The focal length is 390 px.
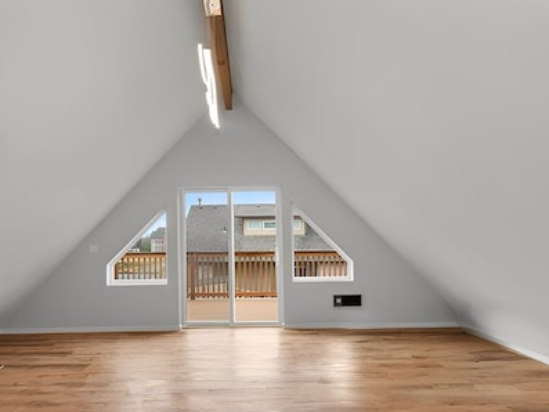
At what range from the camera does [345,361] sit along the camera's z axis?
12.2 ft

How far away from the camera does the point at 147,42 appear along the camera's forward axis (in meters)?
3.29

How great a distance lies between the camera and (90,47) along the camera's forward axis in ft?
8.89

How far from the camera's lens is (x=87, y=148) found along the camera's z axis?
3.50 metres

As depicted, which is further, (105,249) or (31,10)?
(105,249)

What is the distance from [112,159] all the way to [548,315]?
4.21 metres

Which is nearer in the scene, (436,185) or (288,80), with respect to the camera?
(436,185)

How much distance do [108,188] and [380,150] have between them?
3050 mm

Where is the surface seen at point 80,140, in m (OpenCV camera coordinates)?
(-1.67, -0.56, 3.32)

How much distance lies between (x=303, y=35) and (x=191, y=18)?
120 cm

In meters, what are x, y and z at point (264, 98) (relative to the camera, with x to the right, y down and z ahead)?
(-0.13, -1.23, 4.65)

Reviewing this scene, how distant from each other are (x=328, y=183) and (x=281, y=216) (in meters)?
0.76

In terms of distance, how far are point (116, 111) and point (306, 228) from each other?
3983mm

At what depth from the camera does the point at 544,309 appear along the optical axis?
3.21m

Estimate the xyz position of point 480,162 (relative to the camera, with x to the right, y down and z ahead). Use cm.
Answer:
(122, -25, 245)

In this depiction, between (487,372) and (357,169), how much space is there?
2.17 m

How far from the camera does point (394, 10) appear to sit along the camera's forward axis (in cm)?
211

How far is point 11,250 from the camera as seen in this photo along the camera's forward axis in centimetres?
351

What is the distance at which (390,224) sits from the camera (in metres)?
4.53

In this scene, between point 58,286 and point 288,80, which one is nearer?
point 288,80

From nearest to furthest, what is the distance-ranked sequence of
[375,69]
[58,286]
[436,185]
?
[375,69] < [436,185] < [58,286]

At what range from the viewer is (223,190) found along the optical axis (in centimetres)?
542

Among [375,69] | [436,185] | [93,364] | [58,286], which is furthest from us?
[58,286]
